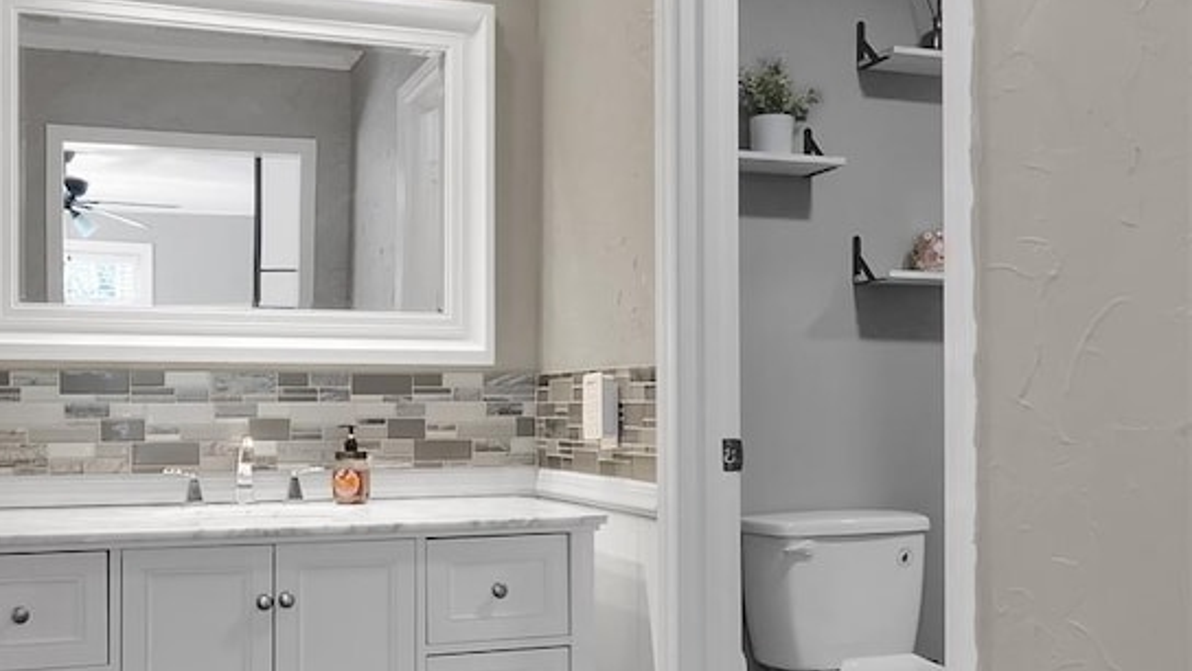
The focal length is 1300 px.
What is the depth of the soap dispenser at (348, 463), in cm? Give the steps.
Edge pixels: (351, 428), (351, 506)
Actual size ≈ 15.8 cm
Size in pixels = 506 - 428 = 78 px
Distance = focal length * actual size / size in pixels = 1300 * 15.8 / 78 = 263.3 cm
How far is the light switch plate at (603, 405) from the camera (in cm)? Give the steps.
Edge pixels: (603, 371), (603, 449)
Actual size ≈ 14.7 cm
Size in pixels = 449 - 371 = 78 px
Distance = focal length * actual size / size in pixels = 1300 * 14.7 / 78 = 245.0 cm
